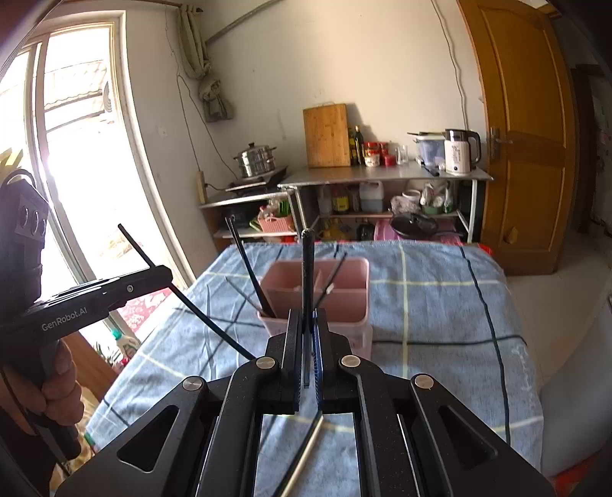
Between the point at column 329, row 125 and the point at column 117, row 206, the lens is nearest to the point at column 329, row 125.
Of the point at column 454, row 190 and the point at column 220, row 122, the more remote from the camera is the point at column 220, row 122.
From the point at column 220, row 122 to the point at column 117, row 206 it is 7.3 feet.
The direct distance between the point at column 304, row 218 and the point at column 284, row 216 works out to 0.4 feet.
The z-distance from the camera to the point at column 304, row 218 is 4.7 feet.
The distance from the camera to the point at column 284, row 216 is 4.7 feet.
